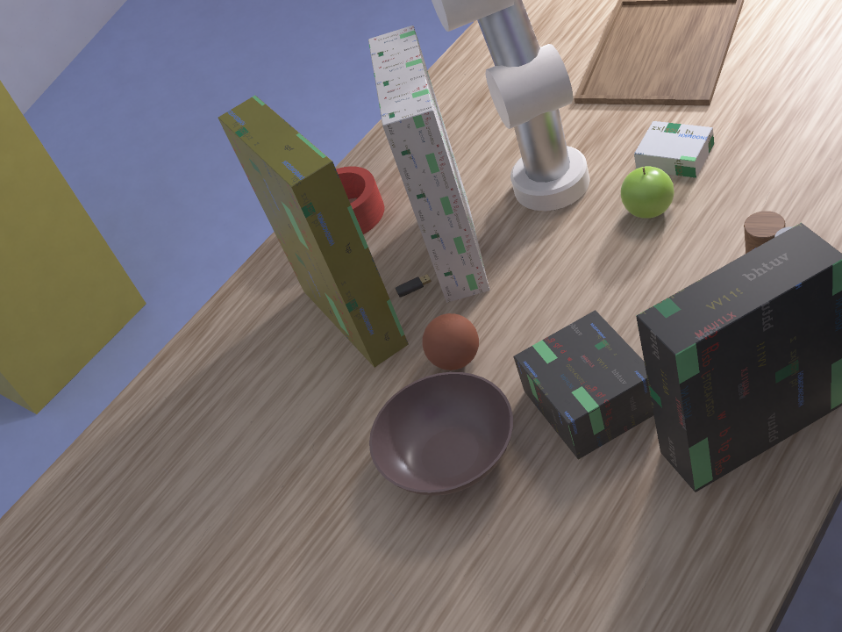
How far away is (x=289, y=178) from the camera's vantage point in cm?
109.7

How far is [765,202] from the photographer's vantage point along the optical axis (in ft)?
4.286

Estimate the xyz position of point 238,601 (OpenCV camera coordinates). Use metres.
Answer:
(-0.193, 0.302, 1.115)

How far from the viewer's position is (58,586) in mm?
1193

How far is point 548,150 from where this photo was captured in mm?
1352

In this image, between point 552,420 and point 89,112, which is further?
point 89,112

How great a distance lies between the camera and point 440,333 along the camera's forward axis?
1212 millimetres

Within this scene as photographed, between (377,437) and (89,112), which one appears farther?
(89,112)

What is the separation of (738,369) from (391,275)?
0.555 metres

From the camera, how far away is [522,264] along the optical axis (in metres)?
1.346

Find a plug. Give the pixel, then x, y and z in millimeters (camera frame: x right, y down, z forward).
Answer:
(412, 285), at (-11, -39, 1360)

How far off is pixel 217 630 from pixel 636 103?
0.911 meters

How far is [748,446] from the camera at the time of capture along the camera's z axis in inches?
41.30

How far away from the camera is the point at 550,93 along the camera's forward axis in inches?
50.61

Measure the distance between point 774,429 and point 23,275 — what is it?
179.8cm

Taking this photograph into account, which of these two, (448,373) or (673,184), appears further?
(673,184)

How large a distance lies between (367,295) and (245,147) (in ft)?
0.713

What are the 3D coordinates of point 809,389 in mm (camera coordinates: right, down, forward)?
(380, 72, 1035)
